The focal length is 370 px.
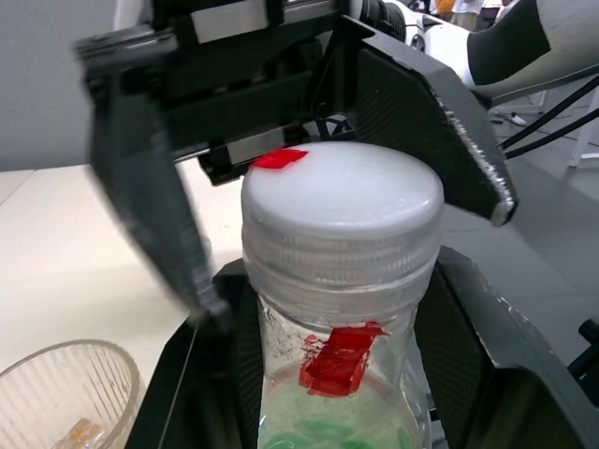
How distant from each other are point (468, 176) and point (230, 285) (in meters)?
0.048

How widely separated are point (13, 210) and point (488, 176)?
60.5 centimetres

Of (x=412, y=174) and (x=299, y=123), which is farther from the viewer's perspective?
(x=299, y=123)

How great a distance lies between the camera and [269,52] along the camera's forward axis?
0.098 metres

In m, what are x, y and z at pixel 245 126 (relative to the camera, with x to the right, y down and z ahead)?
(-0.017, -0.030, 0.113)

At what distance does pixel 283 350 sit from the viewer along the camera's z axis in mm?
71

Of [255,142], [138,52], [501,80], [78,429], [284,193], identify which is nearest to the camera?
[284,193]

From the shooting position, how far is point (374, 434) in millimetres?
86

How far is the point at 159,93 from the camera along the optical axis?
9.2cm

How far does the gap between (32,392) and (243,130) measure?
0.166 metres

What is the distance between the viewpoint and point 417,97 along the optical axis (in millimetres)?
71

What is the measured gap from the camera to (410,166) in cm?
6.6

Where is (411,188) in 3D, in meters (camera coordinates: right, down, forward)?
(0.018, -0.006, 0.061)

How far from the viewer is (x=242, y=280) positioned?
0.069m

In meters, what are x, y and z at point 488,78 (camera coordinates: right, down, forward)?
(0.134, -0.104, 0.258)

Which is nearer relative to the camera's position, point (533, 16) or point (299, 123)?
point (299, 123)

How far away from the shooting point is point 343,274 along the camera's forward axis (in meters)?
0.056

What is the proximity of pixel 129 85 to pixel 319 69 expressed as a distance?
5.2cm

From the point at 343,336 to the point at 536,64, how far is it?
251 mm

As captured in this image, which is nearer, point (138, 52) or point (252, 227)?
point (252, 227)

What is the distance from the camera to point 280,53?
100mm

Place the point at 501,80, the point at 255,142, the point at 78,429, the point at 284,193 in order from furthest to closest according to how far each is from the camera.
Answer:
the point at 501,80, the point at 78,429, the point at 255,142, the point at 284,193
